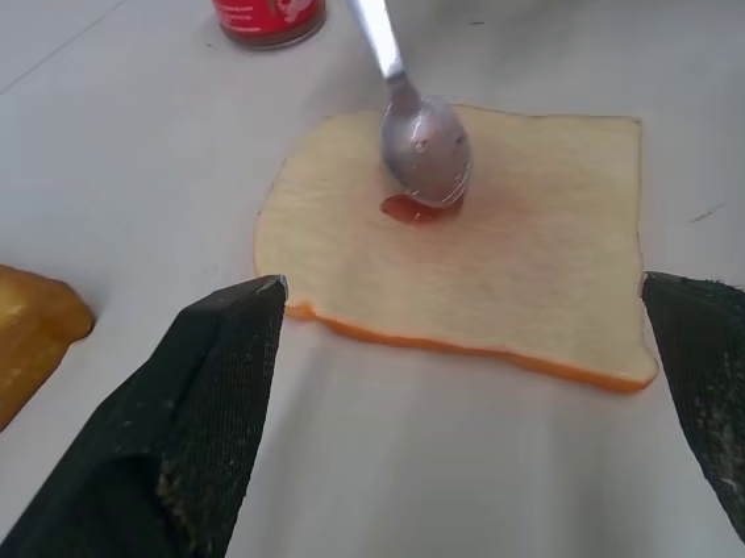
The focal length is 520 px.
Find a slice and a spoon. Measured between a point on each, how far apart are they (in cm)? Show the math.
Slice: pixel (524, 280), depth ≈ 17.0 cm
Spoon: pixel (425, 150), depth ≈ 15.5 cm
Gap in the image plane ≈ 5.1 cm
Depth gap = 17.0 - 15.5 = 1.5 cm
Straight-line distance = √(gap in the image plane² + depth gap²) = √(5.1² + 1.5²) = 5.3 cm
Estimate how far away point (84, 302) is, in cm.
18.9
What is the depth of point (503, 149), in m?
0.20
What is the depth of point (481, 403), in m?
0.15
